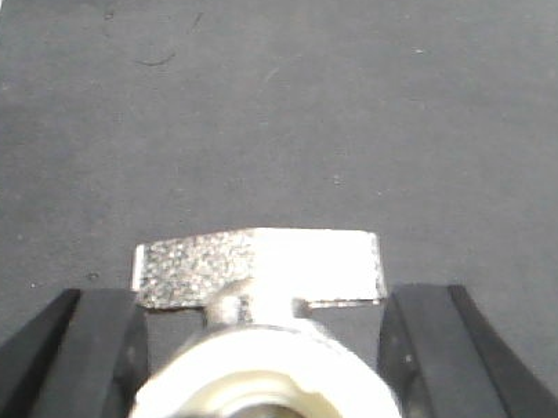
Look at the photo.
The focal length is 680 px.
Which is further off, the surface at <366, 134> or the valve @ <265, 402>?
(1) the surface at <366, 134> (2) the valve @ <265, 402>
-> 1
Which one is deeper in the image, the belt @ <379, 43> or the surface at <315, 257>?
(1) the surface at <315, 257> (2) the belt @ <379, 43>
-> 2
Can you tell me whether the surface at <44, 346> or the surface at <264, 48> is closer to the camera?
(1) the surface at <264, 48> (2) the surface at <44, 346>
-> 2
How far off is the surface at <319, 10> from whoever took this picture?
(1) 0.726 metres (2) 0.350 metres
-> 1
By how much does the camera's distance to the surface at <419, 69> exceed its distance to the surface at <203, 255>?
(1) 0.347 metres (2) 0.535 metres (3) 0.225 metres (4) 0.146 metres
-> 2
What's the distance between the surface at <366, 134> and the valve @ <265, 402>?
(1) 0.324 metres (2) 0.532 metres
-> 2
